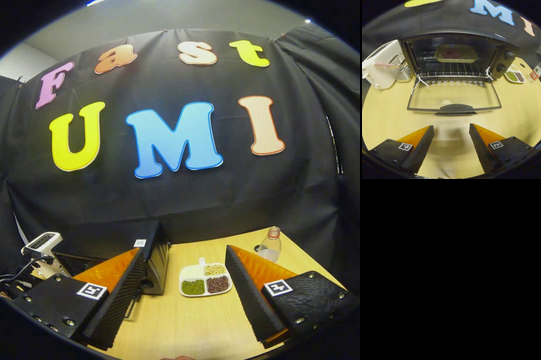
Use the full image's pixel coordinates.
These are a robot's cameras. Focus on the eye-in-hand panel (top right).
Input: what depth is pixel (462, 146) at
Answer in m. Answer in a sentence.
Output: Pixel (462, 146) has a depth from the camera of 0.169 meters.
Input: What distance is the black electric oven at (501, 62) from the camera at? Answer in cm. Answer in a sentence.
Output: The black electric oven at (501, 62) appears at a camera distance of 21.0 centimeters.
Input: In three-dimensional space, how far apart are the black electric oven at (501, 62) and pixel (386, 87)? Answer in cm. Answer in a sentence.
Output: Measured point to point, the black electric oven at (501, 62) and pixel (386, 87) are 46.8 centimeters apart.
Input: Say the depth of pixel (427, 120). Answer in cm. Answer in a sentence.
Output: The estimated depth of pixel (427, 120) from the camera is 21.6 centimeters.
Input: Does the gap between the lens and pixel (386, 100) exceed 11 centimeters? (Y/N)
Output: Y
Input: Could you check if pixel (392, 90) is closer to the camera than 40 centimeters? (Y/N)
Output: Y
